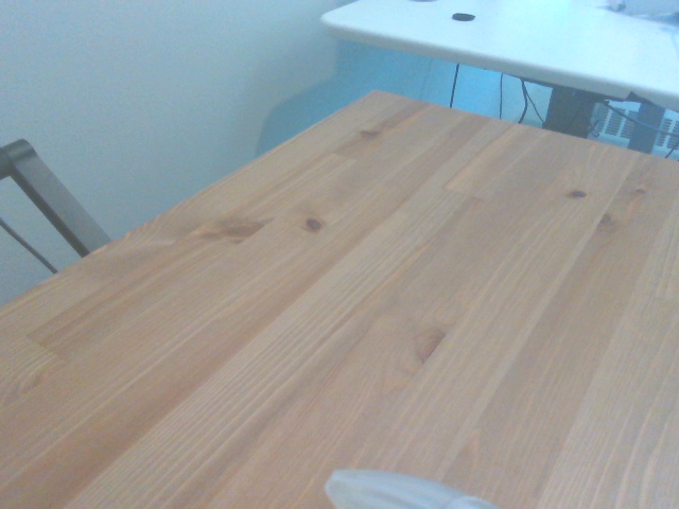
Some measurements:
**Question:** Let me know the depth of the point at (144,209). Use inches.
**Answer:** 38.3

**Question:** what is distance between the point at (494,156) and the point at (504,25)
Use inches.
**Answer:** 18.2

**Question:** The point at (146,404) nearer to the lens than the point at (116,314)?
**Answer:** Yes

**Question:** what is distance between the point at (265,74) and the point at (139,327)
Use inches.
**Answer:** 29.3

**Question:** From this vantage point, how far off is the point at (494,156) in inches?
**Answer:** 25.9

